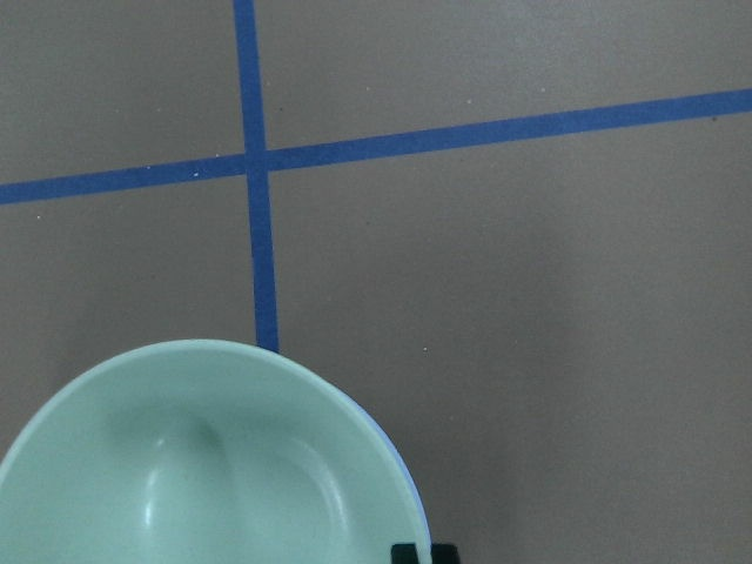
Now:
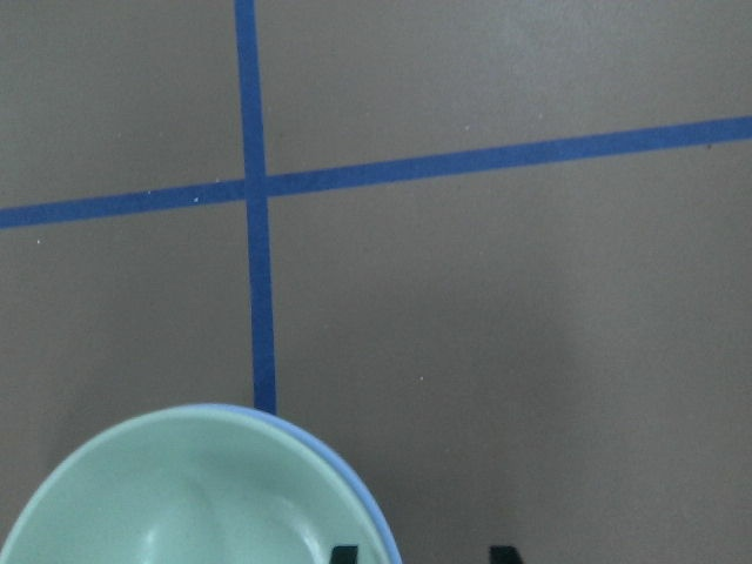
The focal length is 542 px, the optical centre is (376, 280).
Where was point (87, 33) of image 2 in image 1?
out of view
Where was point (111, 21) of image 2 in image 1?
out of view
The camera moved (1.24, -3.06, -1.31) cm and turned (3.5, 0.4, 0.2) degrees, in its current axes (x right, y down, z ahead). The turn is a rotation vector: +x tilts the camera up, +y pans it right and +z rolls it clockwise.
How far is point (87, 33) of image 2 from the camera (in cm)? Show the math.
Same point in image 1: out of view, so can't triangulate
Depth ≈ 28.9 cm
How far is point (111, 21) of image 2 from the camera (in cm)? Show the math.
Same point in image 1: out of view, so can't triangulate
Depth ≈ 28.9 cm
